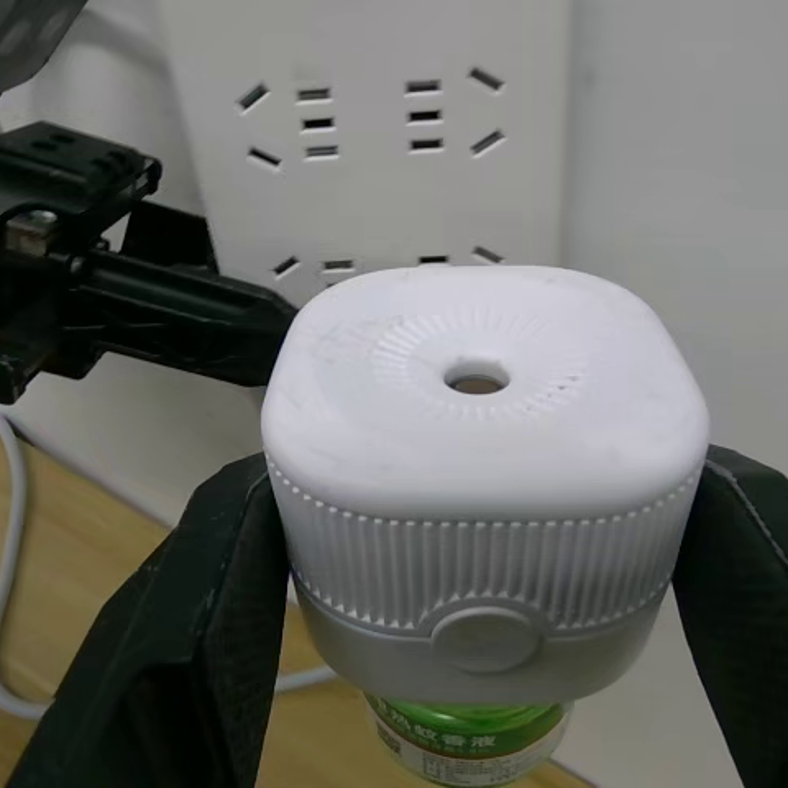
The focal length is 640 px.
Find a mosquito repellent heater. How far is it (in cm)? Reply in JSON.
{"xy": [475, 426], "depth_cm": 7.6}
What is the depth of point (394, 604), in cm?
7.7
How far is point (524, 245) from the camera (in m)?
0.17
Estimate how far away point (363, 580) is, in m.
0.08
